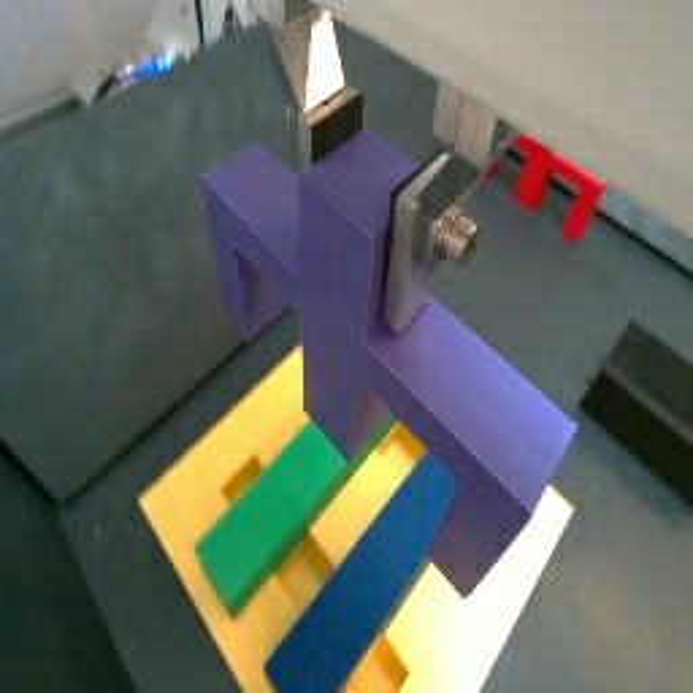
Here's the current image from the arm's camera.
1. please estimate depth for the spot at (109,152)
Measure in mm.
approx. 365 mm
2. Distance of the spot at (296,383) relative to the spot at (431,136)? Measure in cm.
approx. 35.6 cm
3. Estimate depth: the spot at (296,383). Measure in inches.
approx. 14.2 in
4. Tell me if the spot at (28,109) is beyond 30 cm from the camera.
yes
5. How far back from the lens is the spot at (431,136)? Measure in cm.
approx. 57.1 cm
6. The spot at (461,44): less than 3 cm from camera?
no
